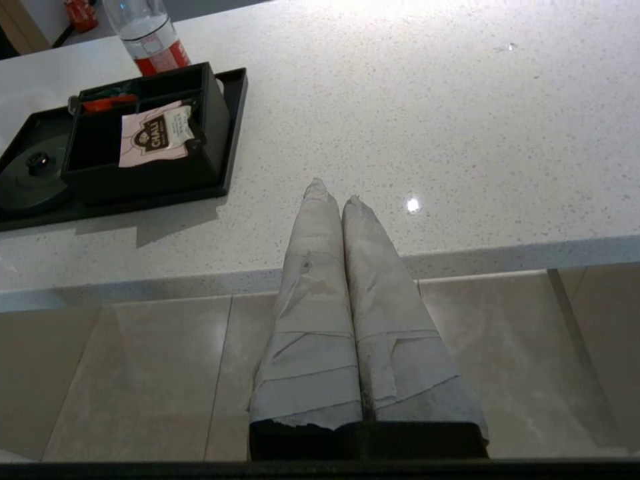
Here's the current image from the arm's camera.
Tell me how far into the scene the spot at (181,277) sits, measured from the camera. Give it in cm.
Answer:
40.7
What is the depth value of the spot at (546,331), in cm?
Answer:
120.1
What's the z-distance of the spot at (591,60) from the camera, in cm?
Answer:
49.0
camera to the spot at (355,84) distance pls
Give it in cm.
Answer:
54.6
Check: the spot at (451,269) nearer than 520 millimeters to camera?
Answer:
Yes.
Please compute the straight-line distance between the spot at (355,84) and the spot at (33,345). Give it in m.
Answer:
1.260
